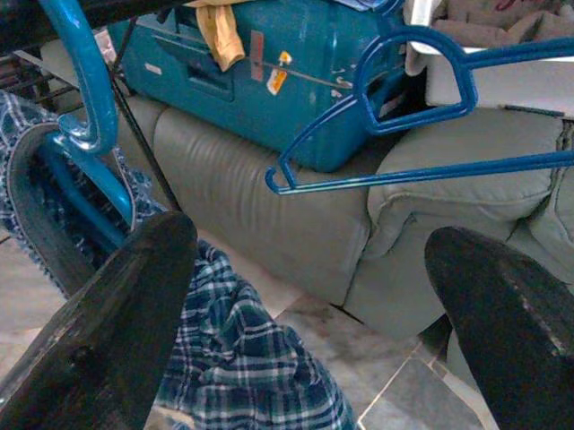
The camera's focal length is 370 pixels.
How far from the camera would you say the spot at pixel (x=491, y=116) is?
1: 0.606 m 2: 0.292 m
1
Which one is closer up, the spot at pixel (x=215, y=296) or the spot at pixel (x=468, y=314)?
1: the spot at pixel (x=215, y=296) 2: the spot at pixel (x=468, y=314)
2
Work out which of the spot at pixel (x=275, y=242) and the spot at pixel (x=72, y=14) is closer to the camera.
1: the spot at pixel (x=72, y=14) 2: the spot at pixel (x=275, y=242)
1
From the camera, how far is the spot at pixel (x=277, y=236)?
1: 0.472 m 2: 0.297 m 3: 0.750 m
3
How far does the camera sit from the spot at pixel (x=287, y=229)?
1: 0.714 m 2: 1.377 m
1
how far apart the spot at pixel (x=287, y=229) and the spot at pixel (x=72, y=14)
1: 0.235 m 2: 1.012 m 3: 0.622 m 4: 0.382 m
3
